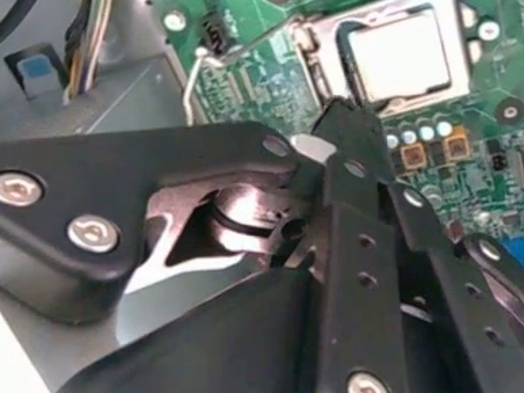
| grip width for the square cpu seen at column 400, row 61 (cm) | 3.4 |
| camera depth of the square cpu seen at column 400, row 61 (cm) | 20.9 |
